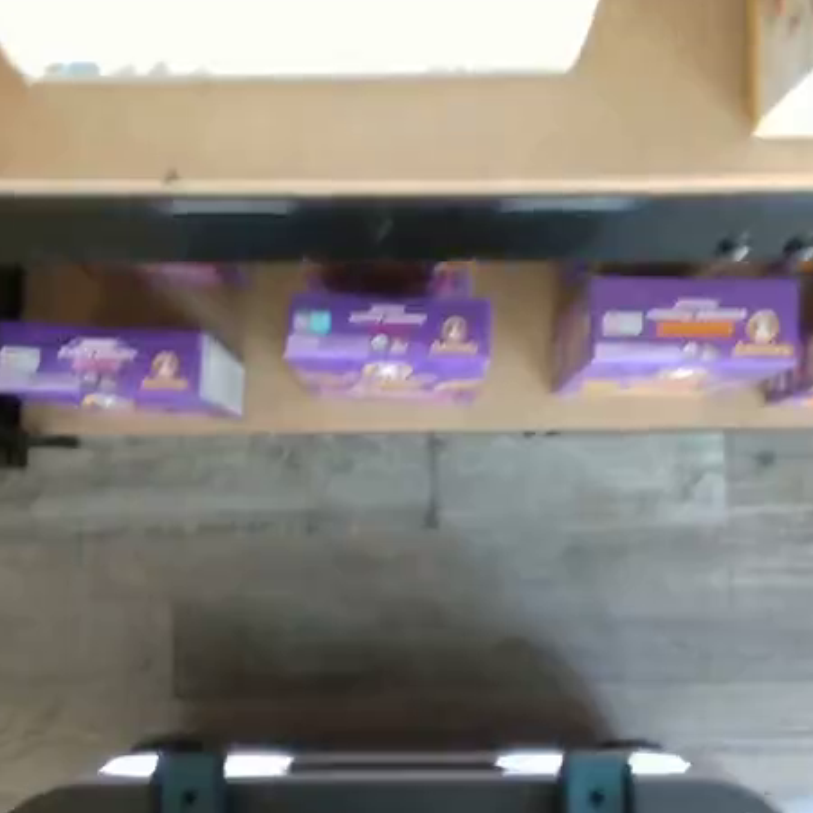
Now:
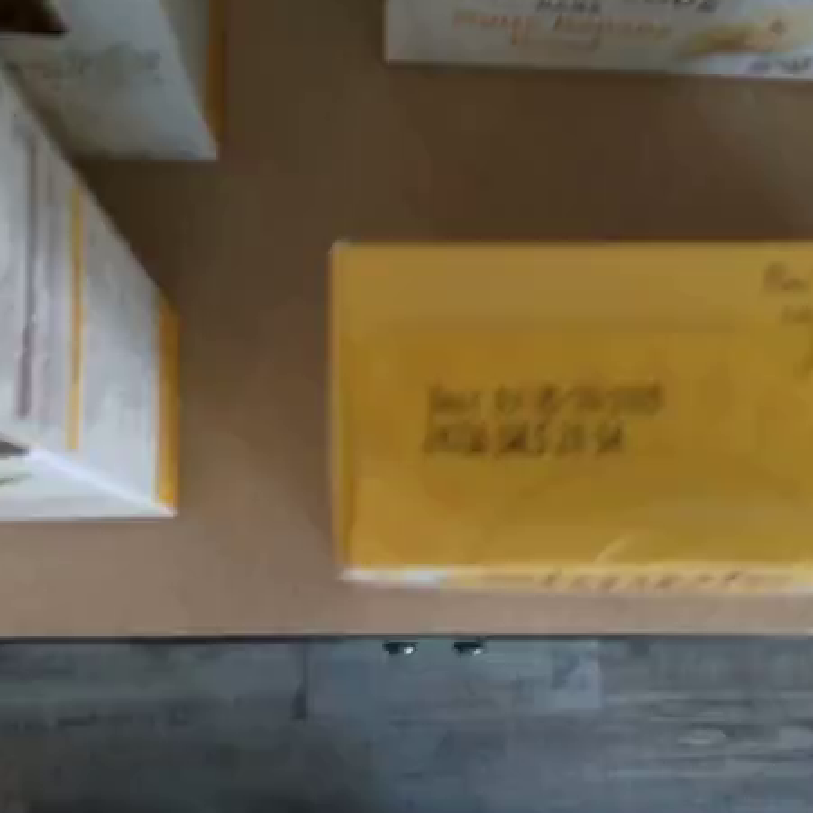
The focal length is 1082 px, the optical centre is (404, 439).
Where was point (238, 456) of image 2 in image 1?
[619, 23]
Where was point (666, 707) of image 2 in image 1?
[788, 519]
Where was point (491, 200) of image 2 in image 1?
out of view
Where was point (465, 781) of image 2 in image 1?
[591, 587]
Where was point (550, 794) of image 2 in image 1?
[673, 600]
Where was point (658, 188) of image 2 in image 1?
out of view
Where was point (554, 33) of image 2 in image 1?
out of view
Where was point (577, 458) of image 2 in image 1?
out of view
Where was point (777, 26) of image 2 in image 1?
out of view
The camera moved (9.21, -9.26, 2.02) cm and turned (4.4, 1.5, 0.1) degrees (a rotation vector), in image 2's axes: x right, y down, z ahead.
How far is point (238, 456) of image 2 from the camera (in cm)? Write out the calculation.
In image 1: (619, 23)
Lens distortion: small
With the camera's turn undone = (619, 23) rotated by (-4.4, -1.5, -0.1) degrees = (584, 117)
Parallax in x = 584 - 238 = 346 px
Pixels from centre = 584 - 404 = 180 px
Depth = (focal length * move right - pixels from centre * move ahead) / parallax = (1082 * 9.21 - 180 * 2.02) / 346 = (9965.22 - 363.6) / 346 = 9601.62 / 346 = 27.8 cm
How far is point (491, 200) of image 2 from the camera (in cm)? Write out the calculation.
In image 1: out of view, so can't triangulate
Depth by eye: about 29.3 cm
